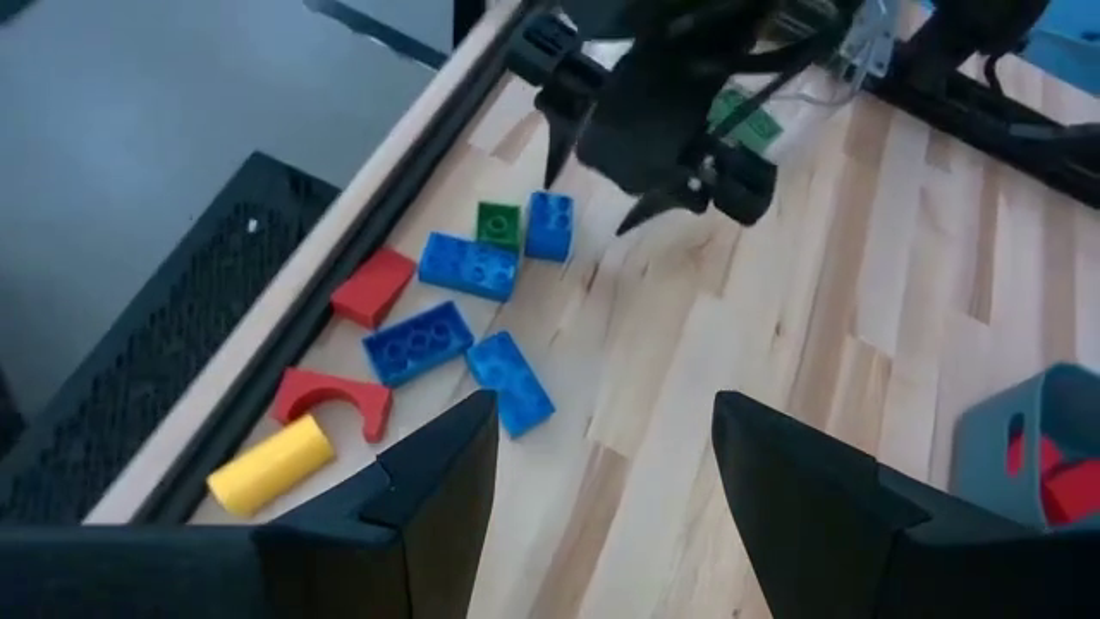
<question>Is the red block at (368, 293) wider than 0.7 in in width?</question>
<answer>yep</answer>
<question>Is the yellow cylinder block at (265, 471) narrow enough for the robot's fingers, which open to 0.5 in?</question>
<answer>nope</answer>
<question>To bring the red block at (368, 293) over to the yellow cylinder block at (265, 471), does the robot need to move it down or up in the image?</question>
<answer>down</answer>
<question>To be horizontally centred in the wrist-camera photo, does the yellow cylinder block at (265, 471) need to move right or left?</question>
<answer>right</answer>
